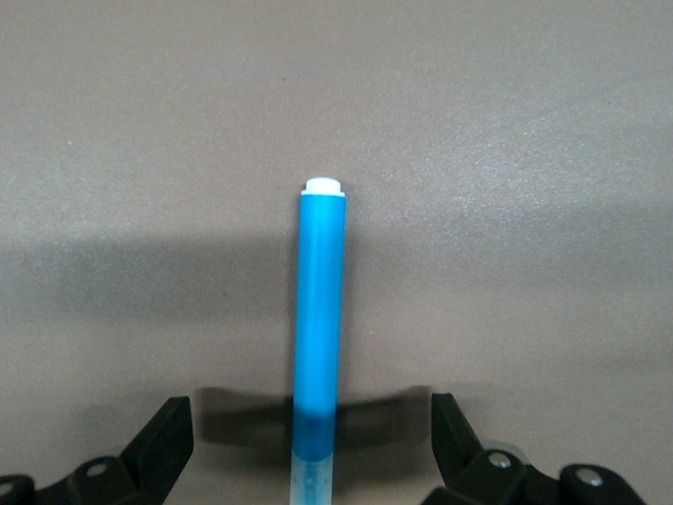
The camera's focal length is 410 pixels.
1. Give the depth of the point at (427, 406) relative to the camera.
approx. 152 mm
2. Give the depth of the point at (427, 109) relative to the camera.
approx. 145 mm
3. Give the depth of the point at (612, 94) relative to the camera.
approx. 145 mm
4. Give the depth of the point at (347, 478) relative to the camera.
approx. 154 mm
